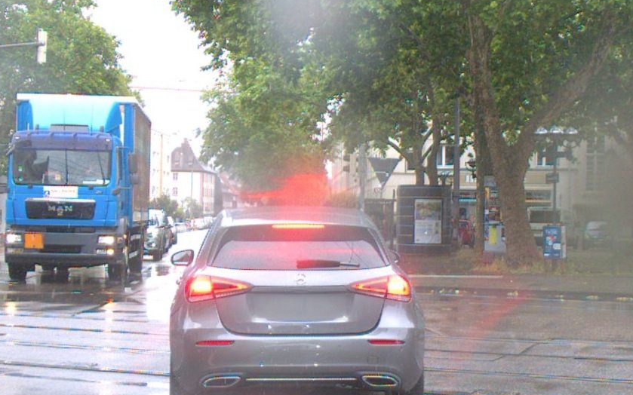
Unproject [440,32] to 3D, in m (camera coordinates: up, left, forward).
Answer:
(5.13, -4.03, 39.75)

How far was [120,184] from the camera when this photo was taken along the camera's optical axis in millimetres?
25033

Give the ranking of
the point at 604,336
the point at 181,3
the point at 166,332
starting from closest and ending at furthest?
the point at 166,332 → the point at 604,336 → the point at 181,3

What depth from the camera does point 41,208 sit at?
80.0 feet

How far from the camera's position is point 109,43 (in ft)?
237

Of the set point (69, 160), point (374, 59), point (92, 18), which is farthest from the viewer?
point (92, 18)

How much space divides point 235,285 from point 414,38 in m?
38.7

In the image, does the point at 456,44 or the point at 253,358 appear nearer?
the point at 253,358

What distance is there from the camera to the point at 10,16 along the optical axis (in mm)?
71933

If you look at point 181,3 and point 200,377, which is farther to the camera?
point 181,3

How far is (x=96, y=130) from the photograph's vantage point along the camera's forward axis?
2581 centimetres

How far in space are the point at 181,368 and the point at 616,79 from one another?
3640 cm

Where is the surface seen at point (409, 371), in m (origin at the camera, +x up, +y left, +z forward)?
(-1.07, -0.60, 7.87)

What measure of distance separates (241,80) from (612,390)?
5053cm

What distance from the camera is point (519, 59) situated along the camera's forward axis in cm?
4129

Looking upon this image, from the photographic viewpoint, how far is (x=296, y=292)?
7894 mm

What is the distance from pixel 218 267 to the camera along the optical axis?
779cm

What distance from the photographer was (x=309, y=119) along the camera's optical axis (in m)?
61.7

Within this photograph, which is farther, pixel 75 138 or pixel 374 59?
pixel 374 59

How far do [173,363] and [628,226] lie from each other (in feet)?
87.0

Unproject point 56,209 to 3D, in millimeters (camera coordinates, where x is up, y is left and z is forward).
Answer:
(-220, 5228, 24448)

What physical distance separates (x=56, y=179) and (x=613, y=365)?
601 inches

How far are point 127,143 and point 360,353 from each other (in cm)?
1984
